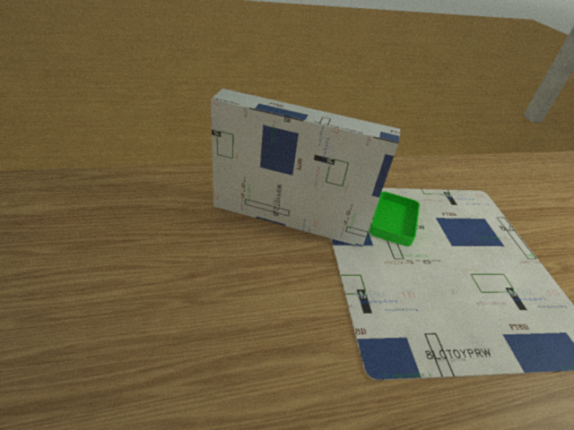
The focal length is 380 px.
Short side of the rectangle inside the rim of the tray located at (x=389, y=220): 2.3 in
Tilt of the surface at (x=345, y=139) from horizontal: 90 degrees
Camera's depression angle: 41 degrees
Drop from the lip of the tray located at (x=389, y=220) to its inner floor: 0.6 in
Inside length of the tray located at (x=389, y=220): 3.5 in
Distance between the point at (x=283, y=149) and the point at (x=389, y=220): 8.3 in
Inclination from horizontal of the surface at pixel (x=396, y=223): 0 degrees
